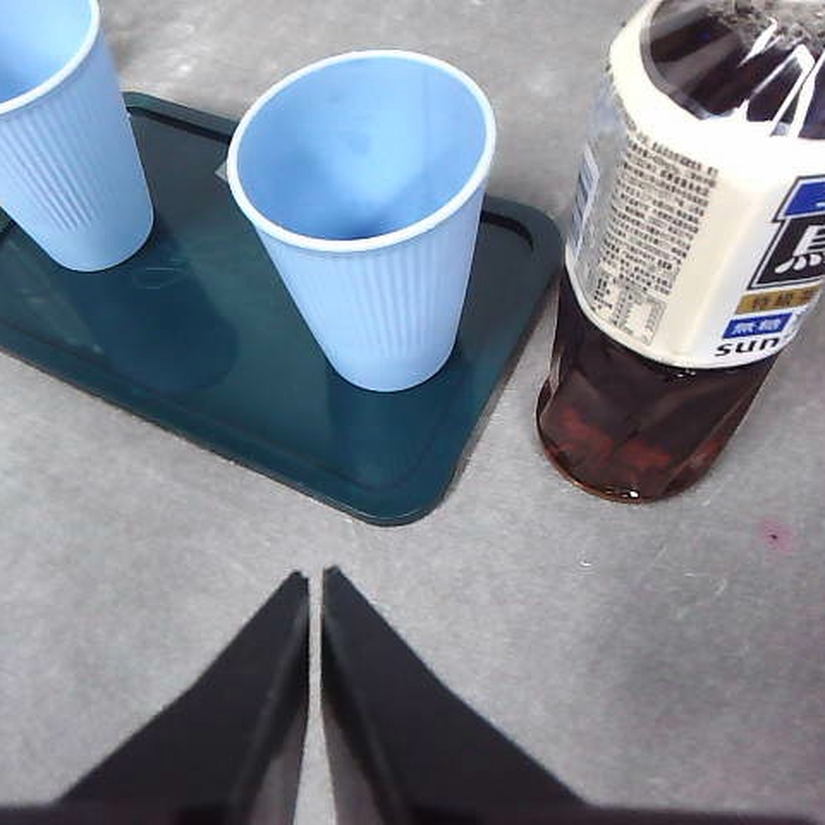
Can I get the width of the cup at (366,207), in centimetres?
Approximately 7.9 centimetres.
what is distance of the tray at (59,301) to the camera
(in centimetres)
Approximately 36.4 centimetres.
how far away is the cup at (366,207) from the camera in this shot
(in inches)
Approximately 11.9 inches.
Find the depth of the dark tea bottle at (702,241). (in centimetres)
Approximately 16.2 centimetres.
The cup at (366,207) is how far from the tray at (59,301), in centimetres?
Approximately 15.5 centimetres.
